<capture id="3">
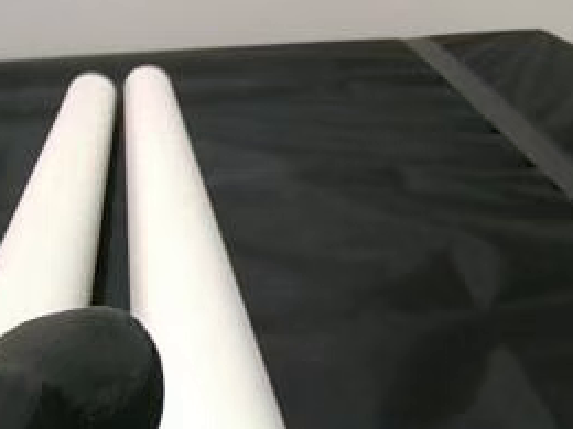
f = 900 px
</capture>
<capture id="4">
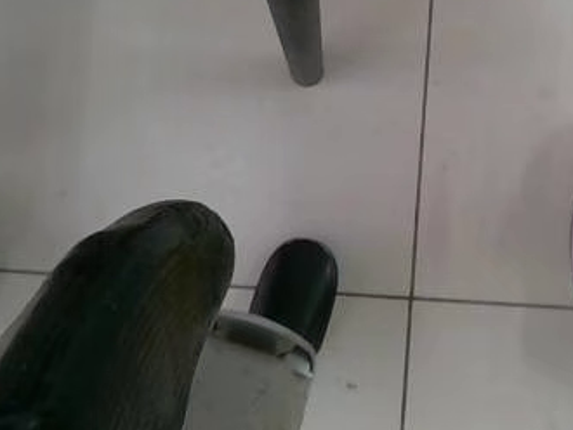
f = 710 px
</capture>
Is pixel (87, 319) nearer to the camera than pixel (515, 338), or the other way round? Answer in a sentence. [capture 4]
Pretty sure it's pixel (87, 319).

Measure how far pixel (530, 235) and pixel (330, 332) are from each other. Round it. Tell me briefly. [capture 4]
Looks like 0.20 m.

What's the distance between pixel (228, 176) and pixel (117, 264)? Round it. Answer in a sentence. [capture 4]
It comes to 0.56 m.

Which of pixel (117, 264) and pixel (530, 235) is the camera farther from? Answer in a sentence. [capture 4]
Pixel (530, 235) is further away.

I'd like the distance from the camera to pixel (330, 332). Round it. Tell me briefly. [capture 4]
Roughly 0.64 m from the viewpoint.

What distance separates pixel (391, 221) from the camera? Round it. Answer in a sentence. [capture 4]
It's about 0.63 m away.

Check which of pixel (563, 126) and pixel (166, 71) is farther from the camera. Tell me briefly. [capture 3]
Pixel (166, 71).

